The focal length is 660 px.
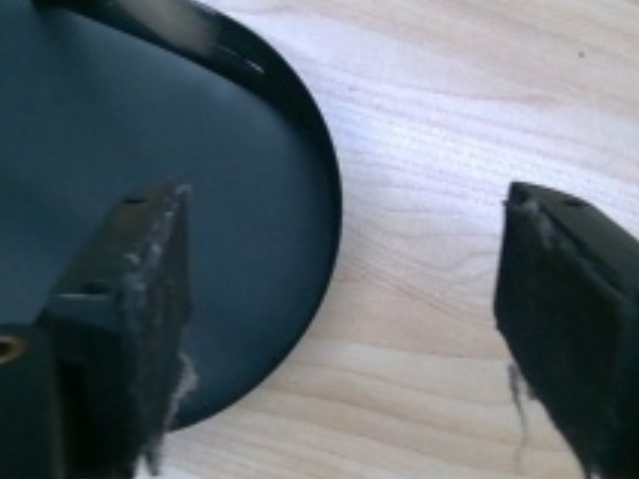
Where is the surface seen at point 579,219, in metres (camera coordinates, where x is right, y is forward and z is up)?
(0.036, 0.092, 0.003)

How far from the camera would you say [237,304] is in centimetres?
24.5

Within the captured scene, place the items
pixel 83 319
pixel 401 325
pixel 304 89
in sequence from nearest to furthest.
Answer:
pixel 83 319
pixel 304 89
pixel 401 325

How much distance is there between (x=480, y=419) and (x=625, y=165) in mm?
114

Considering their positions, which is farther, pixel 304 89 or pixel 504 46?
pixel 504 46

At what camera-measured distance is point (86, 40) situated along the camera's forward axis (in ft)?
0.834

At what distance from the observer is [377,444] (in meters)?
0.241

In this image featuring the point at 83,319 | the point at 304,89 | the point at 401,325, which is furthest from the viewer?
the point at 401,325

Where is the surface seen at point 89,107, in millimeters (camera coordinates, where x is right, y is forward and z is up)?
(-90, 251, 52)

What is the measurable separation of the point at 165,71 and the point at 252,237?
7.5 cm

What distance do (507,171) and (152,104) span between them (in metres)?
0.141

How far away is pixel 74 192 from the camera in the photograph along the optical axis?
9.71 inches

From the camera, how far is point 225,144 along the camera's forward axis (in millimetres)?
252

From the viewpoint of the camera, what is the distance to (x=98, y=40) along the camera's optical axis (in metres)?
0.254

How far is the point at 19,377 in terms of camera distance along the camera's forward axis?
6.4 centimetres

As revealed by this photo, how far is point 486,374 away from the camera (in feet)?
0.811

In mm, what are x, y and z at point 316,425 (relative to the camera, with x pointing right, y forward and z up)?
(-1, 241, -67)

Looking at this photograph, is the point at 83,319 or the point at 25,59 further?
the point at 25,59

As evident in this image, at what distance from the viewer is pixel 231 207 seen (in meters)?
0.250

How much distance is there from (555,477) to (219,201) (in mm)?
158

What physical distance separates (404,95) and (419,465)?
0.456 ft

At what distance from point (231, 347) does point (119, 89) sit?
0.109 metres

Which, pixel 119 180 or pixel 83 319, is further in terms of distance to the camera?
pixel 119 180
